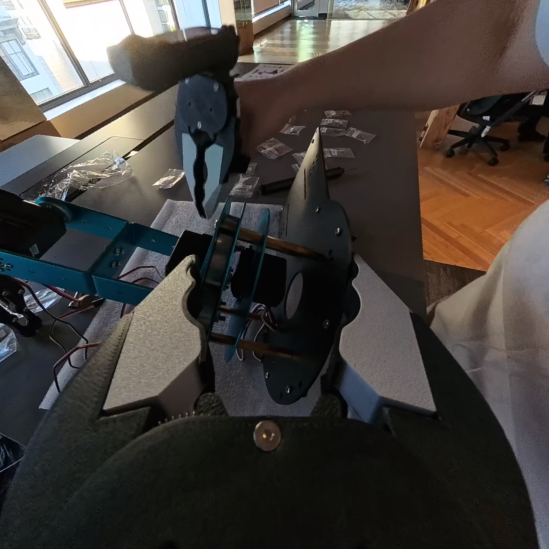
- Find the depth of pixel (244,69). Answer in centimetres. Return JSON.
- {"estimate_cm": 87}
- Find the depth of pixel (516,403). Answer in centimetres. Return JSON.
- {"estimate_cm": 16}
- Find the depth of the robot arm kit seen at (267,285). Answer in centimetres. Return JSON.
- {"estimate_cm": 17}
